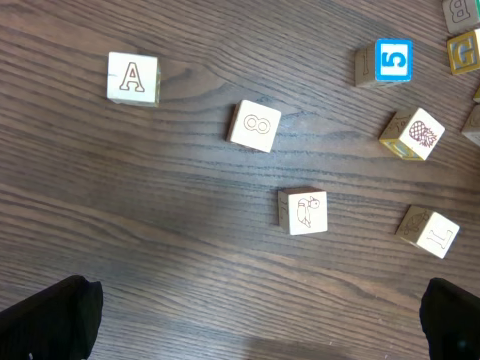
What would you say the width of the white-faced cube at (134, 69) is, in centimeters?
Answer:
3.2
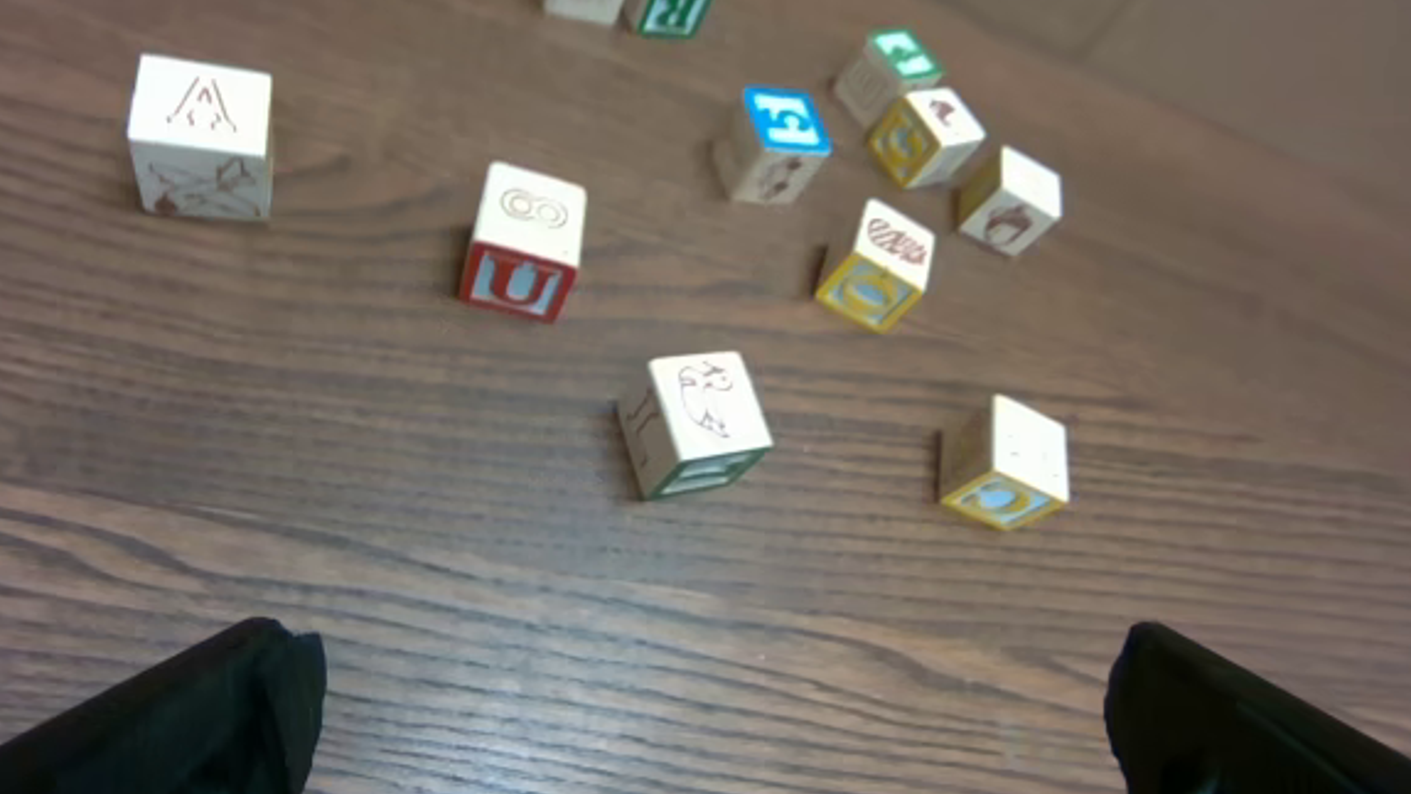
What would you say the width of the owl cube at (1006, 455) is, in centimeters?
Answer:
3.8
